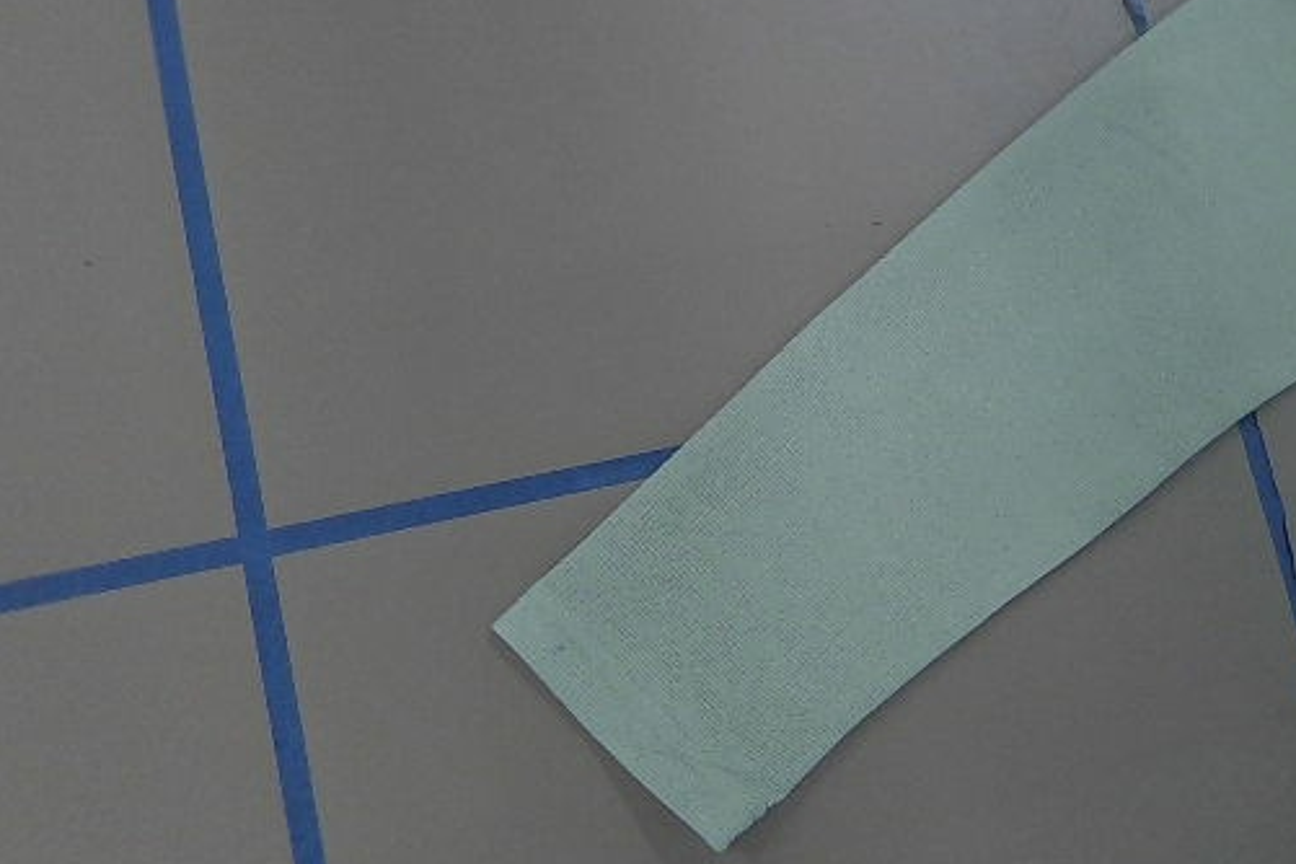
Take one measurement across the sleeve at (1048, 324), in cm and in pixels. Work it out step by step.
Real span: about 14.9 cm
Opposite edges: (939, 206), (1180, 465)
Apparent span = sqrt((1180 - 939)^2 + (465 - 206)^2) = 354 px
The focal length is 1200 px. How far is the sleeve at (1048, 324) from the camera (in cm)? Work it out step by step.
Depth = focal length * real span / apparent span = 1200 * 14.9 / 354 = 50.5 cm
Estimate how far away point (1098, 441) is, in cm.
49.9
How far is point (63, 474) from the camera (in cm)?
42.1
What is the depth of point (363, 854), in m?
0.419
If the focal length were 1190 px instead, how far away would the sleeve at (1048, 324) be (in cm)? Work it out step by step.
Depth = focal length * real span / apparent span = 1190 * 14.9 / 354 = 50.1 cm
